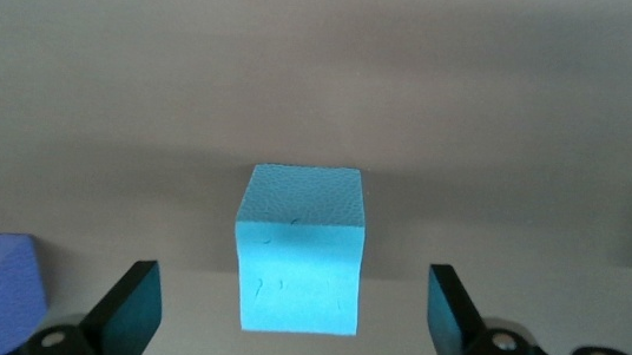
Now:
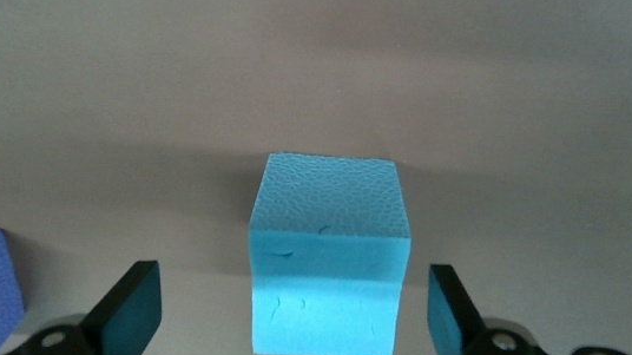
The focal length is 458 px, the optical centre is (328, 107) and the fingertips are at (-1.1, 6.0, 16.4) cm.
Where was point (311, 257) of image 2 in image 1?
[285, 244]
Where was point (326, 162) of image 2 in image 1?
[302, 170]
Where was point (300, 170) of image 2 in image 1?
[280, 177]
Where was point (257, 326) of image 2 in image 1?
[244, 304]
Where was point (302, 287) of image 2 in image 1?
[280, 269]
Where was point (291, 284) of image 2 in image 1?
[271, 267]
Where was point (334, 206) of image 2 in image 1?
[305, 204]
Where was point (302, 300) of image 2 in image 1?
[280, 281]
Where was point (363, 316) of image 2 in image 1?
[331, 294]
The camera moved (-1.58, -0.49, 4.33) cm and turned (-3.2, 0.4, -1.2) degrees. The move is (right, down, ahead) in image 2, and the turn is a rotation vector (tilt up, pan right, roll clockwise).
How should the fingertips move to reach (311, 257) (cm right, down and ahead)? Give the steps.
Match in image 1: (285, 244)
Lens distortion: small
Corrected for the turn = (285, 244) rotated by (3.2, -0.4, 1.2) degrees = (280, 216)
Parallax in y = 216 - 257 = -41 px
Pixels from centre = 216 - 107 = 109 px
Depth = (focal length * move down - pixels from centre * move ahead) / parallax = (458 * (-0.49) - 109 * 4.33) / (-41) = (-224.42 - 471.97) / (-41) = -696.39 / (-41) = 17.0 cm
Right of the camera = (x - centre x) * depth / focal length = (311 - 328) * 17.0 / 458 = -0.6 cm
Down from the camera = (y - centre y) * depth / focal length = (257 - 107) * 17.0 / 458 = 5.6 cm
Offset = (right, down, depth) - fingertips = (-0.6, 5.6, 17.0) - (-1.1, 6.0, 16.4) = (0.5, -0.4, 0.6) cm
Is that point where the fingertips would close? maybe
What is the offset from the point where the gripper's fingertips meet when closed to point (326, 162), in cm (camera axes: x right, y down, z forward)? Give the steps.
Match in image 1: (302, 170)
Lens distortion: small
Corrected for the turn = (302, 170) rotated by (3.2, -0.4, 1.2) degrees = (298, 144)
Parallax in x = 298 - 326 = -28 px
Pixels from centre = 298 - 328 = -30 px
Depth = (focal length * move right - pixels from centre * move ahead) / parallax = (458 * (-1.58) - (-30) * 4.33) / (-28) = (-723.64 - (-129.9)) / (-28) = -593.74 / (-28) = 21.2 cm
Right of the camera = (x - centre x) * depth / focal length = (326 - 328) * 21.2 / 458 = -0.1 cm
Down from the camera = (y - centre y) * depth / focal length = (162 - 107) * 21.2 / 458 = 2.5 cm
Offset = (right, down, depth) - fingertips = (-0.1, 2.5, 21.2) - (-1.1, 6.0, 16.4) = (1.0, -3.5, 4.8) cm
Is that point where the fingertips would close? no
